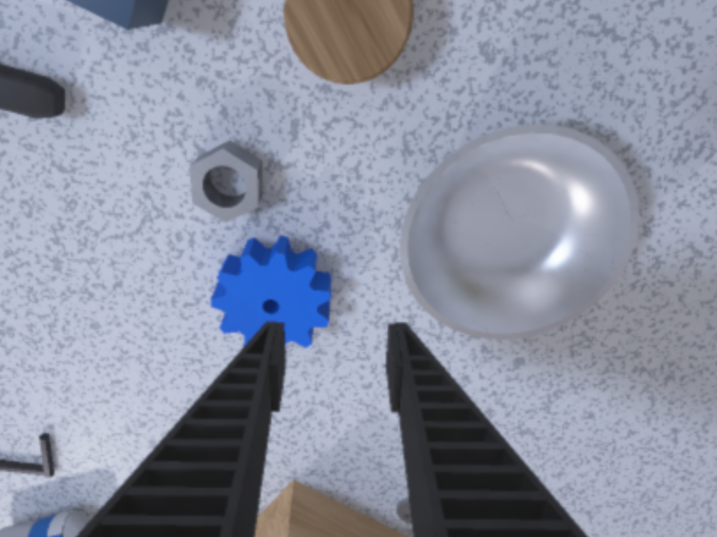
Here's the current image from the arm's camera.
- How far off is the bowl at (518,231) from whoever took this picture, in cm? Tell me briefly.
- The depth of the bowl at (518,231) is 22.5 centimeters.
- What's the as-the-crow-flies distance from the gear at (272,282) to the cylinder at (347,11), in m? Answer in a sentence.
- Taking depth into account, the gear at (272,282) and the cylinder at (347,11) are 0.105 meters apart.
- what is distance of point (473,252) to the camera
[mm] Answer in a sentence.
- From the viewpoint of this photo, point (473,252) is 229 millimeters away.
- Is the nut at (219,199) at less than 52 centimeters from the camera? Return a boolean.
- true
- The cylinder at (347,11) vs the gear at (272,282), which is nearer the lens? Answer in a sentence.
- In this photo, of the cylinder at (347,11) and the gear at (272,282), the one closer to the camera is the cylinder.
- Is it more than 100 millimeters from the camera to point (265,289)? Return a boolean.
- true
